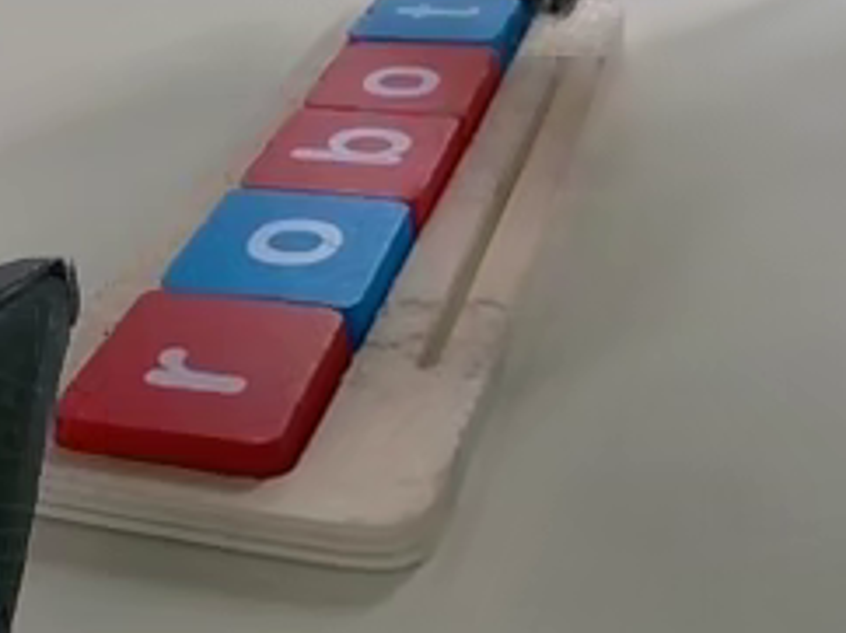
How wide is the red block at (208, 382), so I know how far to open the claw?
=> 3.5 centimeters
From where this photo was taken, how far away is the blue block at (298, 250)?
=> 21.9 centimeters
Report the point-to-point distance between the blue block at (298, 250) and the red block at (208, 382).
=> 3.6 centimeters
